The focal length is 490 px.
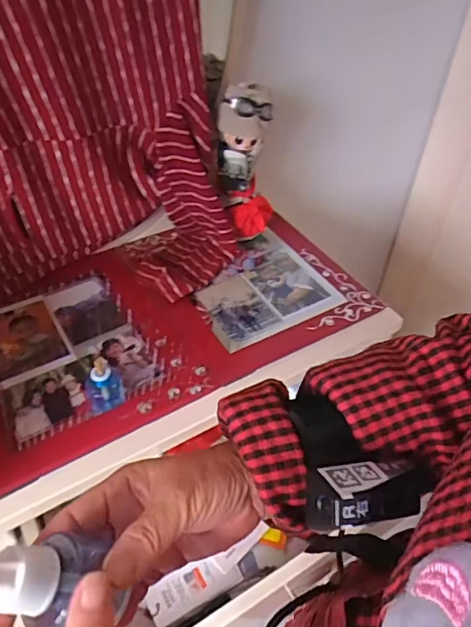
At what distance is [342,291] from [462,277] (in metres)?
1.036

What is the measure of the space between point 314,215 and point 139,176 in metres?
0.762

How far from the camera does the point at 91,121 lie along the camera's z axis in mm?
668

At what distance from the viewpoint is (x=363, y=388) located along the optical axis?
31.2 cm

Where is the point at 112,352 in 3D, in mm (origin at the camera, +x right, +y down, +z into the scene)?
(-171, 54, 684)

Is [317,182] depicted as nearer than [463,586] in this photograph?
No

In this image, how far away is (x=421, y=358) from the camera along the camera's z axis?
0.331 meters

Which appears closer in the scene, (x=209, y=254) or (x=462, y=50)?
(x=209, y=254)

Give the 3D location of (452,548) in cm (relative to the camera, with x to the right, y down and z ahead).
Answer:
(8.6, 9.3, 19.5)

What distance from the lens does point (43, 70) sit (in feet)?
1.997

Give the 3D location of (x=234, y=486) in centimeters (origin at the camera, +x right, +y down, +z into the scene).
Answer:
(-0.1, 9.7, 27.6)

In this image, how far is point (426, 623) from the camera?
0.186 m

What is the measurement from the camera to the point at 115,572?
9.16 inches

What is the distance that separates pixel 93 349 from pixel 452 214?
114.2 cm

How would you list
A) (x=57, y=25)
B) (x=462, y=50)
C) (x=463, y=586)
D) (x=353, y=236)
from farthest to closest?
(x=353, y=236) → (x=462, y=50) → (x=57, y=25) → (x=463, y=586)

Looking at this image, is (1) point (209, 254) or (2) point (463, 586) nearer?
(2) point (463, 586)

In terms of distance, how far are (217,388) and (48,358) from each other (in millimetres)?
226

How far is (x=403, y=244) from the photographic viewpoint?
60.14 inches

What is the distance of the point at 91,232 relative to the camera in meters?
0.775

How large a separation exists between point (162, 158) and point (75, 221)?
167 millimetres

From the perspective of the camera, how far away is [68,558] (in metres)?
0.244

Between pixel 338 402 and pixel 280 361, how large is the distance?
14.71 inches

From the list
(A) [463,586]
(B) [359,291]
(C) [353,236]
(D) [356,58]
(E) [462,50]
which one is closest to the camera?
(A) [463,586]
